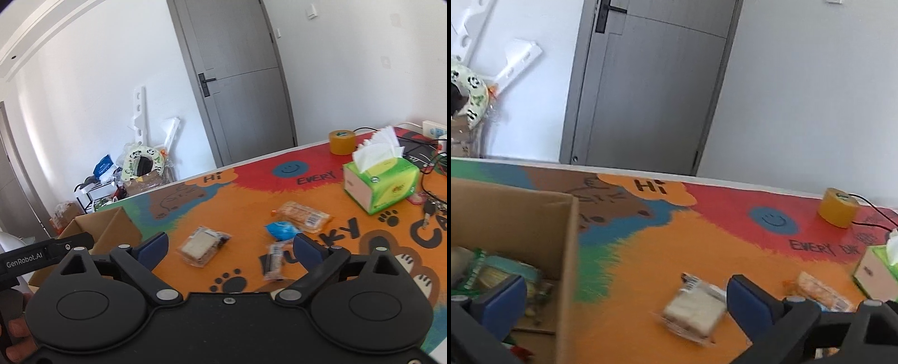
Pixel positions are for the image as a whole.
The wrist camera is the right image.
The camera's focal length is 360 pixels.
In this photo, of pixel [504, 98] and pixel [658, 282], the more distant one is pixel [504, 98].
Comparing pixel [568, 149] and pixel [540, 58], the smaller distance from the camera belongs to pixel [540, 58].
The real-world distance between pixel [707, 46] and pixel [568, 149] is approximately 1.0m.
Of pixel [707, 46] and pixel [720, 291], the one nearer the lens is pixel [720, 291].
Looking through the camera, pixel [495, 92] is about 1.5m away.
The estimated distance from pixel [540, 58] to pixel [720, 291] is 1.7m.
